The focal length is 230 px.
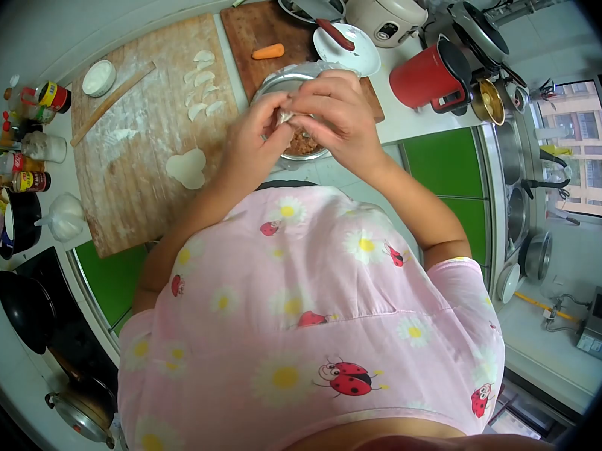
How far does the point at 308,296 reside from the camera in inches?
8.40

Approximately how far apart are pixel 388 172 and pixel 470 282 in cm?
17.7

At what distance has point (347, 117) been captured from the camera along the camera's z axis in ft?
0.64

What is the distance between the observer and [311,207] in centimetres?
34.0

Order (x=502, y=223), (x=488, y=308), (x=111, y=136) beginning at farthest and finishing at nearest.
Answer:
(x=502, y=223) → (x=111, y=136) → (x=488, y=308)

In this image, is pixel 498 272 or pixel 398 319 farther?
pixel 498 272

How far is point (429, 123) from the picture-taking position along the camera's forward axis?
606mm

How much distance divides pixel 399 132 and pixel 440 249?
430 millimetres

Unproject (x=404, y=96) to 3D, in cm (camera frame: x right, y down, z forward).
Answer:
(31.5, -37.9, 56.2)

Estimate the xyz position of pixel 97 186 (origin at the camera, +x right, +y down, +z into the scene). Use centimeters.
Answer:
(-51.2, -9.2, 40.6)

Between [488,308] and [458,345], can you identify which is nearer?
[458,345]

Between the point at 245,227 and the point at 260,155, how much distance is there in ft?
0.31

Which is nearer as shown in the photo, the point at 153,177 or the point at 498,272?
the point at 153,177

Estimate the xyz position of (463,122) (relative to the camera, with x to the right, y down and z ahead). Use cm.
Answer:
(62.5, -38.2, 65.1)

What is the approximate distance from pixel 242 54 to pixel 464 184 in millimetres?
2450

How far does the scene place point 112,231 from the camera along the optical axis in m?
0.43

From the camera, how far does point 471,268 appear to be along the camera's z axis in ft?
0.78

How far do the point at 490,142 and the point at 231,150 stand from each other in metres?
1.04

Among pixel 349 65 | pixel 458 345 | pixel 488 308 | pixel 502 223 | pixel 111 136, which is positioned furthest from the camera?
pixel 502 223

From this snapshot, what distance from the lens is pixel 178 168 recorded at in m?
0.46

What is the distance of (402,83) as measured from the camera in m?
0.53

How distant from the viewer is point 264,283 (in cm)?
21.7

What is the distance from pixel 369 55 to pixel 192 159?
54.6 cm
